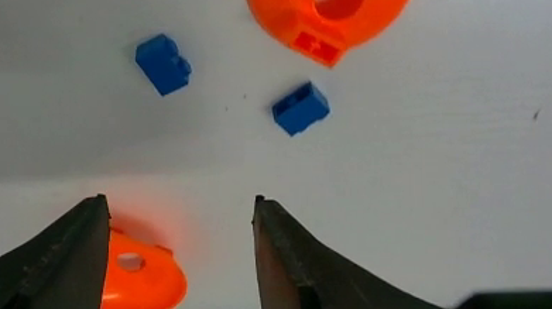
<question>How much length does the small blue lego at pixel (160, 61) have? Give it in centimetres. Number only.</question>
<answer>1.7</answer>
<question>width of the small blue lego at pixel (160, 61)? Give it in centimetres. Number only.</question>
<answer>1.2</answer>
